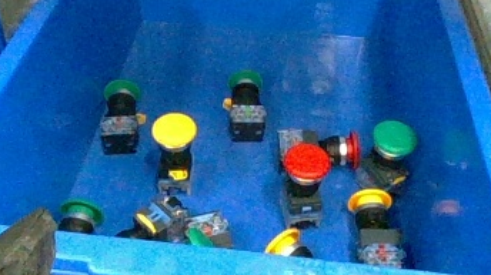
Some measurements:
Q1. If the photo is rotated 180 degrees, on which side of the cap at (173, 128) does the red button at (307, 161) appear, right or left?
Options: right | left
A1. left

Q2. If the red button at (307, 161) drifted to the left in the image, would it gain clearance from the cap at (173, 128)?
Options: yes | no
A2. no

